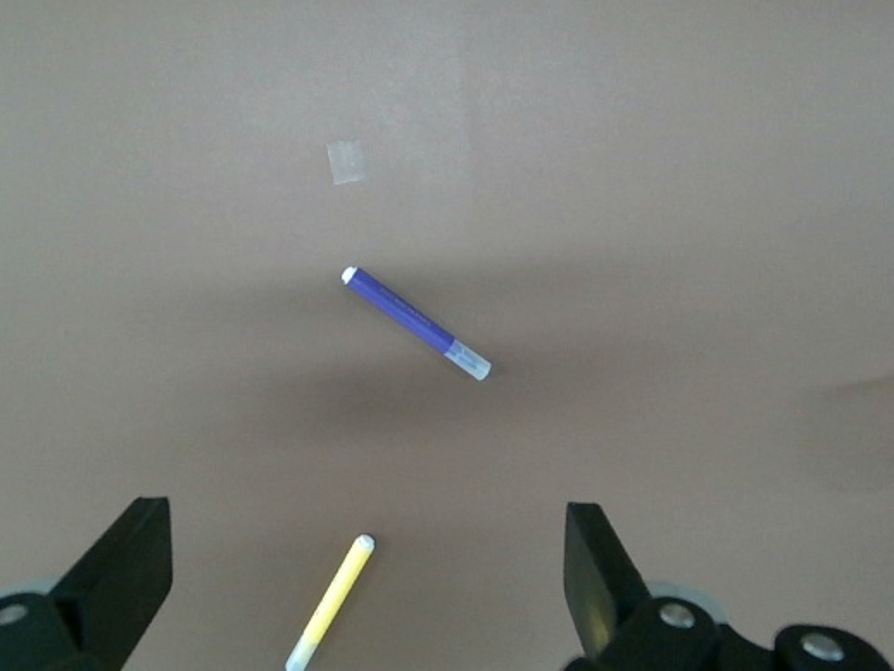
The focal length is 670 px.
Query: How far sideways, vertically and forward or back is the yellow pen at [330, 604] from the tool tip?
A. 57 mm left, 245 mm down, 354 mm forward B. 57 mm right, 245 mm down, 354 mm forward C. 57 mm right, 245 mm up, 354 mm forward D. 57 mm left, 245 mm up, 354 mm forward
Result: A
Query: From where this photo was taken, how far away is the purple pen at [416, 325]?
A. 1081 mm B. 510 mm
Result: B
Query: Determine the left-right offset of the purple pen at [416, 325] from the fingertips. I need it in millimeters.
Result: 13 mm right
